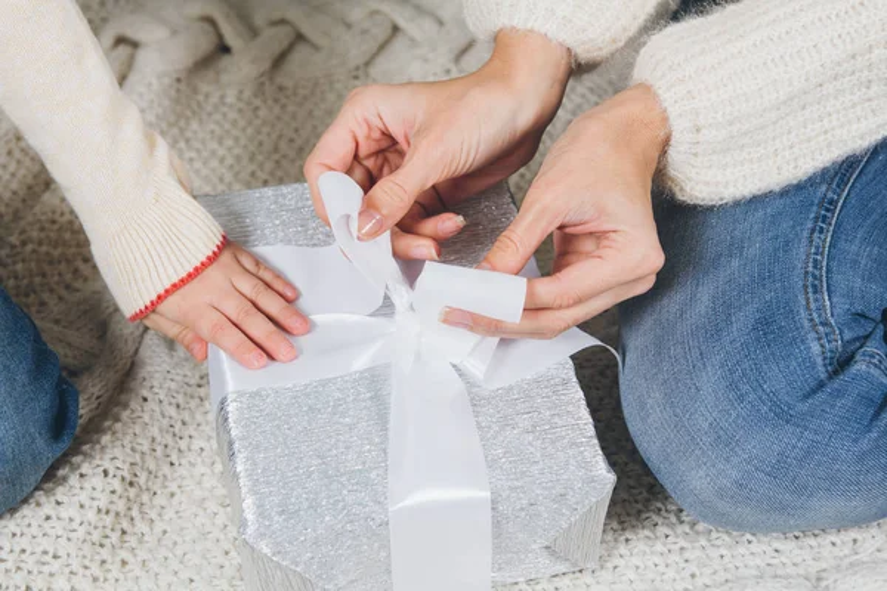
* **distance pixel (255, 265) to the sweater cuff at (157, 248):** 5.8 cm
* **depth at the sweater cuff at (157, 248):** 93.4 cm
* **Distance (pixel (725, 101), pixel (723, 316)):** 12.7 cm
* **camera-to-pixel (255, 265) distance:** 93.5 cm
* **pixel (723, 316) depth from viewpoint:** 92.0 cm
